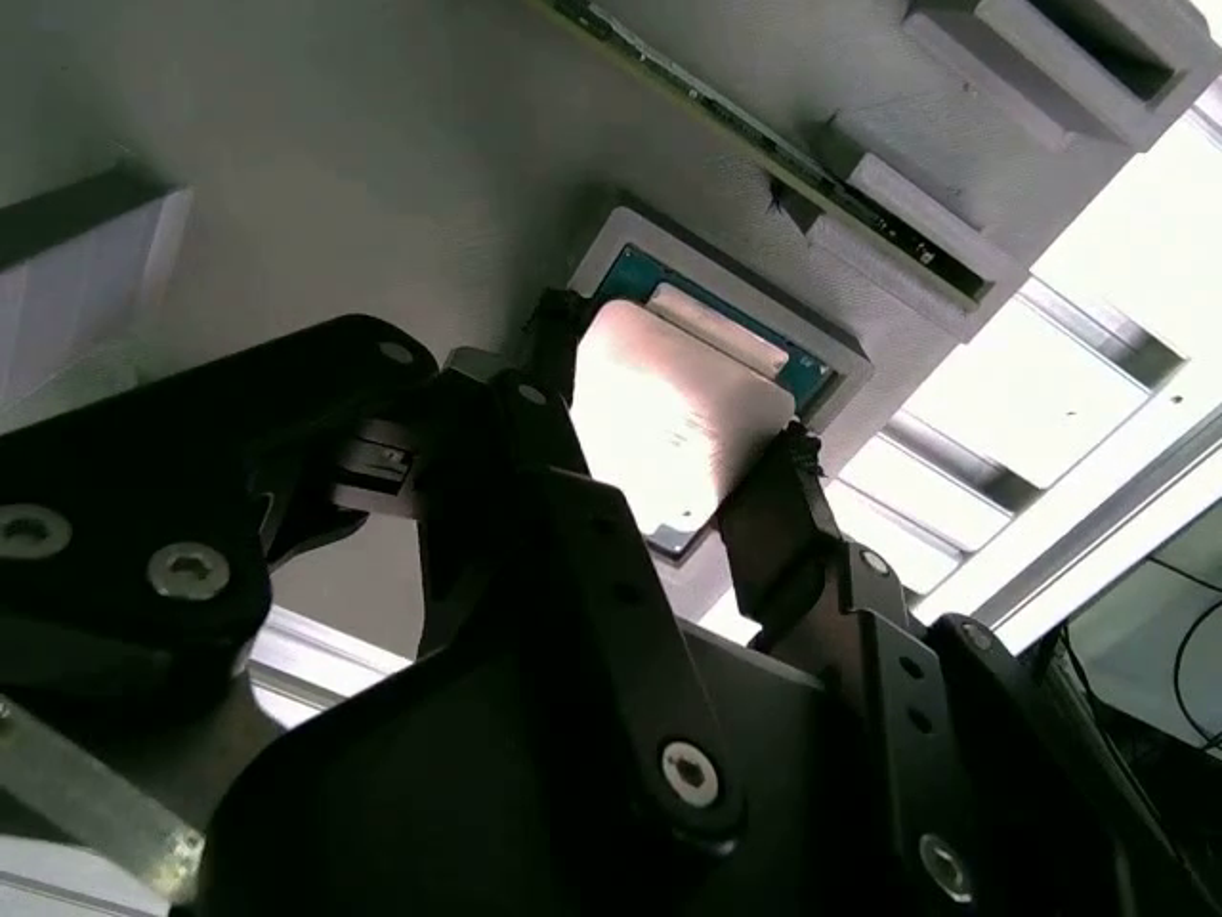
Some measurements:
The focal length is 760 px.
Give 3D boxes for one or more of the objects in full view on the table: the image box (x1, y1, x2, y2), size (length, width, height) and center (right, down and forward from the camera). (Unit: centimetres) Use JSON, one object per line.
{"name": "gray plastic block", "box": [815, 124, 1027, 340], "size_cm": [3.5, 1.4, 2.4], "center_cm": [4.9, -3.9, 12.7]}

